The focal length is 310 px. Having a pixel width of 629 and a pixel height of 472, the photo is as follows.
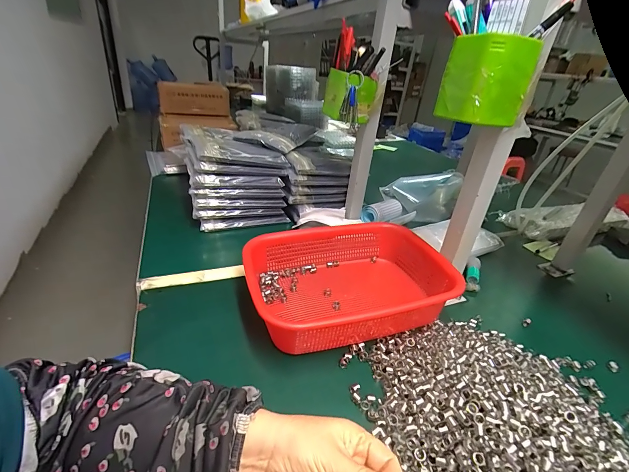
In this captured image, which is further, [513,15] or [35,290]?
[35,290]

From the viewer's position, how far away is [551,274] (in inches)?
24.95

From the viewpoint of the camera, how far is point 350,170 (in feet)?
2.356

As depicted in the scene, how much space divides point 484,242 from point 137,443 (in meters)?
0.658

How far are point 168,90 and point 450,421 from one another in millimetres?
1448

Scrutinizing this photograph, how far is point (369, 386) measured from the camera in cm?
36.5

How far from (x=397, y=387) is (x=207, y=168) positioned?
0.505 metres

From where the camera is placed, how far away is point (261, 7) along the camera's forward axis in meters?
1.401

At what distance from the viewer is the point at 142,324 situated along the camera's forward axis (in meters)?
0.426

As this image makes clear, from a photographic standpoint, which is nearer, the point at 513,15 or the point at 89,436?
the point at 89,436

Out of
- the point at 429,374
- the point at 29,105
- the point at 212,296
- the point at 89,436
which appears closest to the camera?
the point at 89,436

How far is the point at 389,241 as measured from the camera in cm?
55.6

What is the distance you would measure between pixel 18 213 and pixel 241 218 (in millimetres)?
1594

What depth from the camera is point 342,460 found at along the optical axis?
0.231 metres

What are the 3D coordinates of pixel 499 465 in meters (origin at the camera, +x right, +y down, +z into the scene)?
(0.161, 0.199, 0.272)

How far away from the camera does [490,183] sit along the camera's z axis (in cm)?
41.1

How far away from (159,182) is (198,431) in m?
0.869

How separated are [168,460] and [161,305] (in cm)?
25.2

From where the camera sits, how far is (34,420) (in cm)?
22.6

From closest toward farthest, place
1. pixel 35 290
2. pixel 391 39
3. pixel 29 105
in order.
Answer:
pixel 391 39, pixel 29 105, pixel 35 290

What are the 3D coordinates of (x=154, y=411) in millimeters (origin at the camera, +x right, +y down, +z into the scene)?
(-129, 141, 253)

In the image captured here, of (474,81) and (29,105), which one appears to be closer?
(474,81)

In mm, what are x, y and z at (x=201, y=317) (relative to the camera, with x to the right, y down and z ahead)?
(-165, 118, 456)
